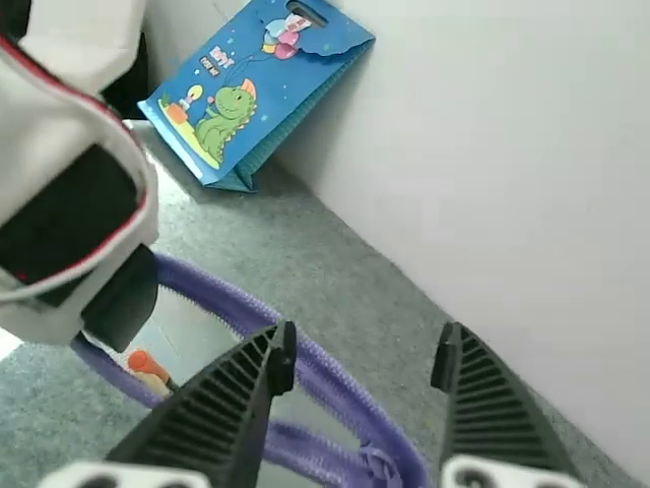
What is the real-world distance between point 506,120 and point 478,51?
0.068m

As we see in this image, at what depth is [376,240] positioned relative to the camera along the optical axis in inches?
22.12

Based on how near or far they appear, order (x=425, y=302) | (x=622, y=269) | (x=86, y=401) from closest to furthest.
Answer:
(x=86, y=401), (x=622, y=269), (x=425, y=302)

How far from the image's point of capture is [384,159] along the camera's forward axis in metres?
0.532

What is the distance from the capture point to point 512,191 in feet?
1.447

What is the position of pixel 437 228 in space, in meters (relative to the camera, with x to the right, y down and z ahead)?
(0.129, -0.013, 0.506)

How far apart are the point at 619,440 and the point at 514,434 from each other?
43.6 cm

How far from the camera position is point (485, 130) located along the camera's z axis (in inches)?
17.36

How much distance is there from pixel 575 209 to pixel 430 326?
6.87 inches

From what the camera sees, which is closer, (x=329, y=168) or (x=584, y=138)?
(x=584, y=138)

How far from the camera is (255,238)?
19.95 inches

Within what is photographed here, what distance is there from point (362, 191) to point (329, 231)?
63 millimetres

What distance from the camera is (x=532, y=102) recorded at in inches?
15.93

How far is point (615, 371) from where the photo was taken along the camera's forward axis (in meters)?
0.420

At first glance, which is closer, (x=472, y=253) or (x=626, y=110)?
(x=626, y=110)

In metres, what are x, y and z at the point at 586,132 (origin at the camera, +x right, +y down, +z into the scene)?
(0.220, -0.088, 0.382)

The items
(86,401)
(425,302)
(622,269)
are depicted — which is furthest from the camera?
(425,302)

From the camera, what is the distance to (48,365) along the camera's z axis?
0.325 m

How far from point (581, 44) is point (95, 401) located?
1.469 ft

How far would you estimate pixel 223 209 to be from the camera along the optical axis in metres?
0.530

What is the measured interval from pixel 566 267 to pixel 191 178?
1.368 feet

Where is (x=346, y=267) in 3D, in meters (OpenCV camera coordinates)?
(0.030, 0.031, 0.514)
